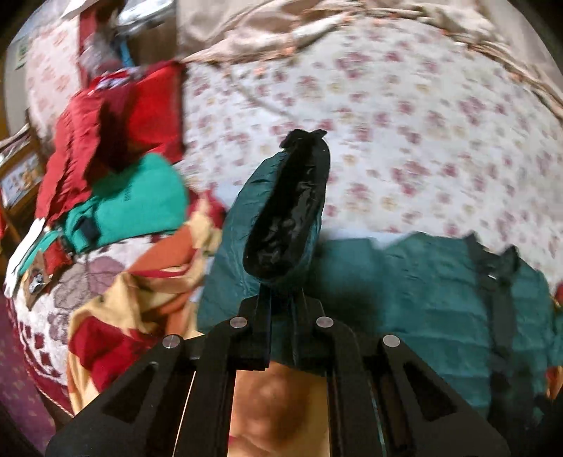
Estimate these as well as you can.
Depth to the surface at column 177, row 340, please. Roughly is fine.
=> It's 0.06 meters away.
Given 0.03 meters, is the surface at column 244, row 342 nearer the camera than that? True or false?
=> false
